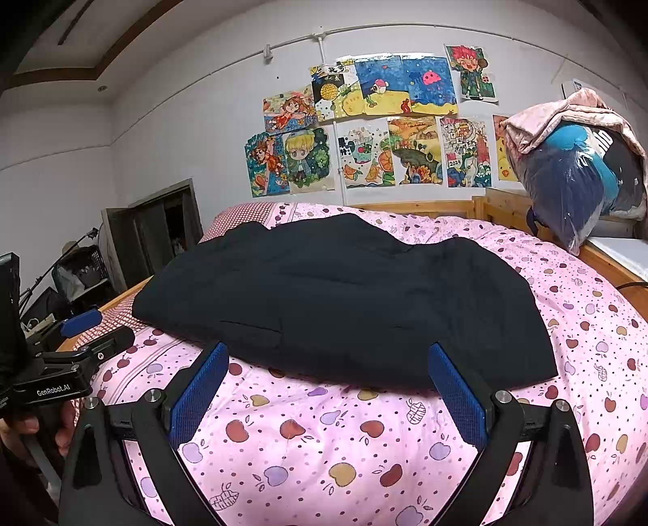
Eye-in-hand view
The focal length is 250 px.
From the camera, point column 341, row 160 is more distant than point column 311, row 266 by 37.1 inches.
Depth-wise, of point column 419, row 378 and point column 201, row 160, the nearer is point column 419, row 378.
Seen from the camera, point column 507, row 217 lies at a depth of 31.0 inches.
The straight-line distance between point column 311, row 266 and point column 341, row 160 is 43.7 inches.
